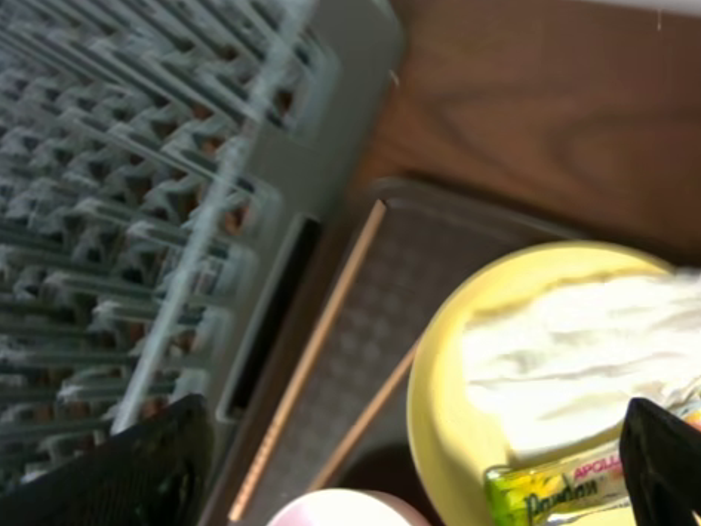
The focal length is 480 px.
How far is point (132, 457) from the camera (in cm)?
7.1
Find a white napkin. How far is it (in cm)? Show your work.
Pixel: (624, 338)
Opposite edges: (656, 275), (697, 391)
Size in pixels = √((697 − 656)² + (391 − 275)²) = 123 px
True size ≈ 6.1 cm
Distance = focal length × true size ÷ size in pixels = 480 × 6.1 ÷ 123 = 23.8 cm
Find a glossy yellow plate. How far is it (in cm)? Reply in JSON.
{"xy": [460, 445], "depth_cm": 29.0}
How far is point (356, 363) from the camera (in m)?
0.32
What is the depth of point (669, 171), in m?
0.29
